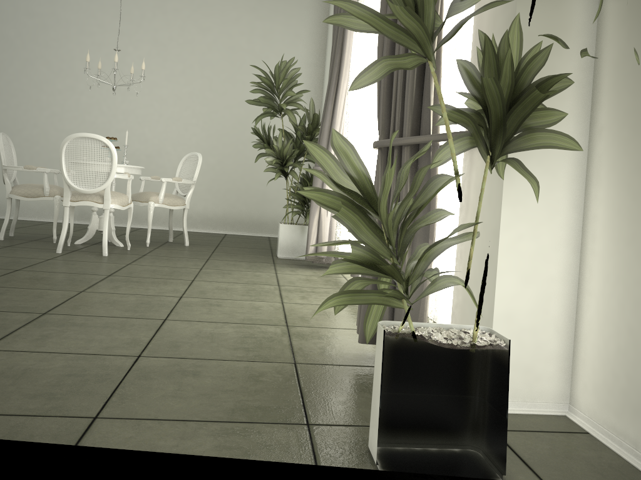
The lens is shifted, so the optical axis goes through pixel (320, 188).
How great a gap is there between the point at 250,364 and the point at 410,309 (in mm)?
956

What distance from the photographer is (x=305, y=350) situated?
2442 millimetres

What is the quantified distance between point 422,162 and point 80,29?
7.15m

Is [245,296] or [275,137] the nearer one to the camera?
[245,296]

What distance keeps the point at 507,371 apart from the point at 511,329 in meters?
0.50

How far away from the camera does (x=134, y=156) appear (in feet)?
26.2

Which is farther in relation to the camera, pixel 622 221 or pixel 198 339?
pixel 198 339

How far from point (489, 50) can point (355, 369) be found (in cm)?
134

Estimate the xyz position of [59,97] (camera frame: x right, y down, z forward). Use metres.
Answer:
(-3.72, -1.29, 7.87)

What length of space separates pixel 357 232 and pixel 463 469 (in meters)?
0.68

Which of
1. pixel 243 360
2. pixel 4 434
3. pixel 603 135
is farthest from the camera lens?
pixel 243 360

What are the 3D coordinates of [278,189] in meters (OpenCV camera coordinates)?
(-0.62, 0.02, 8.21)

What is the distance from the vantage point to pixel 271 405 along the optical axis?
5.85ft

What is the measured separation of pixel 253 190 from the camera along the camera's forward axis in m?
8.17

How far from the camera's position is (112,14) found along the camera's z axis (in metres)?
7.95

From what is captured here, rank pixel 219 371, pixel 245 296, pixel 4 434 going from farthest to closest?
pixel 245 296 > pixel 219 371 > pixel 4 434

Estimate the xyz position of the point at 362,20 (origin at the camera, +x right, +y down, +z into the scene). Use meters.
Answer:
(0.13, -0.51, 1.68)

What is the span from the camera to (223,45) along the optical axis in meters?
8.12

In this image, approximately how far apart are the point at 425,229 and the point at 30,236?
508 cm

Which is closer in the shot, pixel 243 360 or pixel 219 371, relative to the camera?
pixel 219 371

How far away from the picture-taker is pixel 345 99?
4.74 metres

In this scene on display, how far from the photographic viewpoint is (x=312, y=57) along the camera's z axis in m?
8.27

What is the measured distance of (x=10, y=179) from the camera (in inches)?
222
